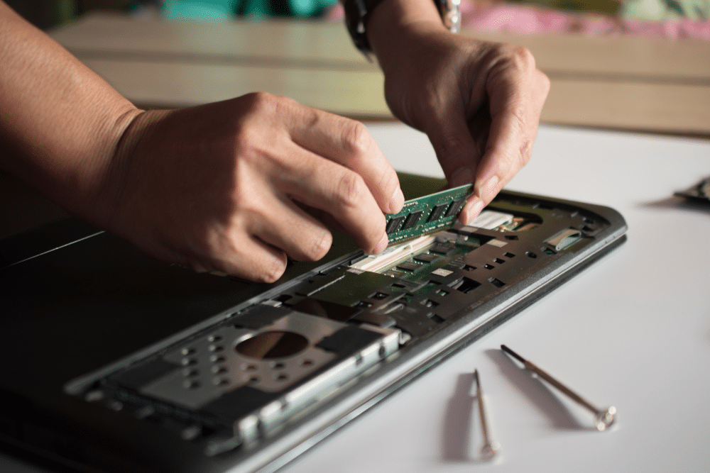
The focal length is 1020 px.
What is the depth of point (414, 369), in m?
0.44
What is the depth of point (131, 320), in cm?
45.4
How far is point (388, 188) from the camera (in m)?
0.50
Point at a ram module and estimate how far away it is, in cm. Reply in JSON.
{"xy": [427, 214], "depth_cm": 52.2}
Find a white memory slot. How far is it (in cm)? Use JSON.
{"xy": [394, 254], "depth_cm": 53.6}
